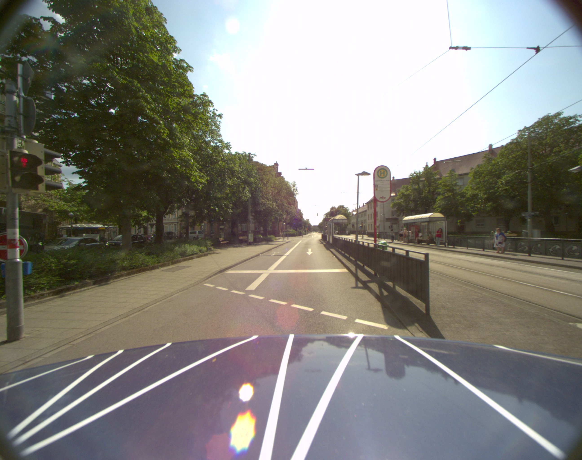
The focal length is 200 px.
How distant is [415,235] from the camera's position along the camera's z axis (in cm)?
2176

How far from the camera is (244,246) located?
2171cm

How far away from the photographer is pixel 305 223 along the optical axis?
6911 cm

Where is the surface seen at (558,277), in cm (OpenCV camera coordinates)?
(891, 153, 685)

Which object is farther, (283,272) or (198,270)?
(198,270)

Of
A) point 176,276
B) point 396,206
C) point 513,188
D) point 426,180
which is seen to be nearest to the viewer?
point 176,276

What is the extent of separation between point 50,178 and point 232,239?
2175cm

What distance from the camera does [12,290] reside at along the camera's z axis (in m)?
3.06

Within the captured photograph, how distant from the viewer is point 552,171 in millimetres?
22583

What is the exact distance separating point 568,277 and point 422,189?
45.0 m

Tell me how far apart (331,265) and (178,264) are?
7.19 m

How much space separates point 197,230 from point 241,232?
1053 centimetres

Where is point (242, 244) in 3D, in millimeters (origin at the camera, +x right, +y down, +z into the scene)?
(-5649, 1427, 23376)

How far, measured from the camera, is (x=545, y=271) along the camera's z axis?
789cm

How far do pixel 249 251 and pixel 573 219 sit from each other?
161 feet

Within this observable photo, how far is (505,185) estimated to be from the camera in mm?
22100

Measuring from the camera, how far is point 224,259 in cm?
1185

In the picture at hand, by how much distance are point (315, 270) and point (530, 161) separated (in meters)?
30.0

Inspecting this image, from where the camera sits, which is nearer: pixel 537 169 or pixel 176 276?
pixel 176 276

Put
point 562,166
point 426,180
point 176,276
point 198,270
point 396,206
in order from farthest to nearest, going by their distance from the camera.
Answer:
1. point 396,206
2. point 426,180
3. point 562,166
4. point 198,270
5. point 176,276

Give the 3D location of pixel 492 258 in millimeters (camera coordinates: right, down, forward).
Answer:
(10559, 1393, 10746)

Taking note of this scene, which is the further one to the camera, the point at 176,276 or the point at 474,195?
the point at 474,195

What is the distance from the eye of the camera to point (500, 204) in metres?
23.6
